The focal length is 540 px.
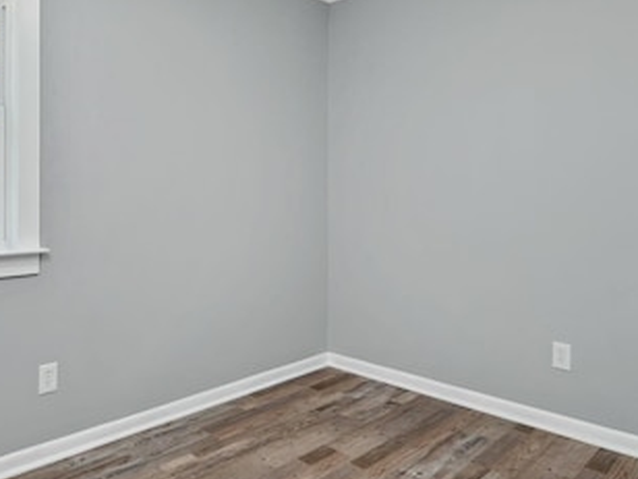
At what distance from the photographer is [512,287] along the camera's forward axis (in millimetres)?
3029

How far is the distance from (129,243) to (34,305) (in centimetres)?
53

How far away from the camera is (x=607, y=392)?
278cm

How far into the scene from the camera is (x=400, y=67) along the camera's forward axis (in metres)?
3.33

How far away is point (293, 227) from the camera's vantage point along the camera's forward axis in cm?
354

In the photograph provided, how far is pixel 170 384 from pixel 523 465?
5.62 feet

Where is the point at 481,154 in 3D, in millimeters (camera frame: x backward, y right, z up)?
(-3076, 884, 485)

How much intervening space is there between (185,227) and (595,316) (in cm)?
209

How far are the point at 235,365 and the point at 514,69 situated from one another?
7.44 feet

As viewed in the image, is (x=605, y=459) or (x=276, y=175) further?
(x=276, y=175)

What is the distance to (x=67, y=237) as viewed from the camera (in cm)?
240

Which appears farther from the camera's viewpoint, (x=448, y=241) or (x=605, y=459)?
(x=448, y=241)

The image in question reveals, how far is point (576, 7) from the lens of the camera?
2707 mm

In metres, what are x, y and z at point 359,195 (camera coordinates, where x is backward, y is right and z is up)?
(-3.62, 0.25, 0.30)

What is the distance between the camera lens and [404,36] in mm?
3300

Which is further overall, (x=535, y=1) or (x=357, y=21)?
(x=357, y=21)

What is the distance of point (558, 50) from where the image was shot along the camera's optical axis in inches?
110

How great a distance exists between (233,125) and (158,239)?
80 centimetres

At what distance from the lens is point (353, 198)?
366 centimetres

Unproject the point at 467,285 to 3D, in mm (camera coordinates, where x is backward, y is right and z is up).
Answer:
(-3192, 815, -239)

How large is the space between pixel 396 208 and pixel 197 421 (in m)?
1.69
